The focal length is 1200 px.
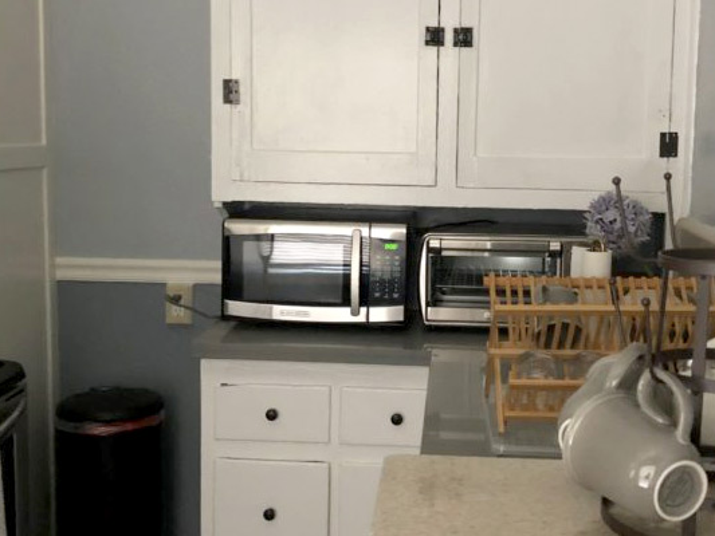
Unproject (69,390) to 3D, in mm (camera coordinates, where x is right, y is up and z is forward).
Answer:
(-779, -332, 3247)

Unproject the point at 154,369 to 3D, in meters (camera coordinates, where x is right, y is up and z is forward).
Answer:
(-0.55, -0.27, 3.24)

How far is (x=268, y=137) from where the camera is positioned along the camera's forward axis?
2845mm

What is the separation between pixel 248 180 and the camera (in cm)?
287

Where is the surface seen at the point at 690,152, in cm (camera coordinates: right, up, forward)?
(76, 27, 272)

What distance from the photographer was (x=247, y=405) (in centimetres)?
272

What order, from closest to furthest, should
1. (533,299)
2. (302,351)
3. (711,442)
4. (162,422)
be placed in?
(711,442), (533,299), (302,351), (162,422)

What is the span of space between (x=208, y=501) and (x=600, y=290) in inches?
48.5

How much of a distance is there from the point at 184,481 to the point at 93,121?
0.99m

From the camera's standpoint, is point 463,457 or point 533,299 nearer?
point 463,457

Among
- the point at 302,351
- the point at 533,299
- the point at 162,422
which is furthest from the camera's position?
the point at 162,422

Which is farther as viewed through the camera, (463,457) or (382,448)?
(382,448)

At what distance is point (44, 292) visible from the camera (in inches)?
124

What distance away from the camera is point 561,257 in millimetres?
2719

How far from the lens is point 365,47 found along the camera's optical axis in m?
2.80

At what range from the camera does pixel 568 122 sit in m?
2.76

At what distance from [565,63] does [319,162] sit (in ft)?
2.02

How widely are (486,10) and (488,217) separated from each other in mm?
590

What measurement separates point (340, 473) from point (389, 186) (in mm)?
681

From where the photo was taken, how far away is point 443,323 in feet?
9.21

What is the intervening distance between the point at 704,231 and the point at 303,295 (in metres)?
0.96

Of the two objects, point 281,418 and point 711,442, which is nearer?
point 711,442

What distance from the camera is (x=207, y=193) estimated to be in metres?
3.14
